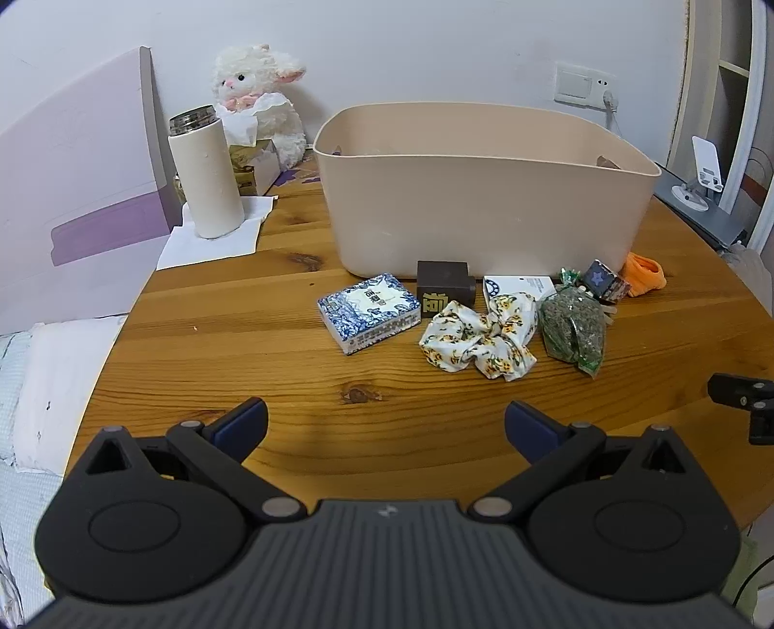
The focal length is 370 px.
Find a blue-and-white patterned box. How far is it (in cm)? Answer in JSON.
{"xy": [370, 312], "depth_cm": 26.0}
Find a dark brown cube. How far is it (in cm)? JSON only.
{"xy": [442, 288], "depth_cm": 26.7}
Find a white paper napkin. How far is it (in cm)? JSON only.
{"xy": [212, 244], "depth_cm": 38.2}
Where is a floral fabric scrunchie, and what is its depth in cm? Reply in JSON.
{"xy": [478, 338], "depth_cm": 23.5}
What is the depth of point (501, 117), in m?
0.38
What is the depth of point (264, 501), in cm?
6.2
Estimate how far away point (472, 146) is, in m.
0.40
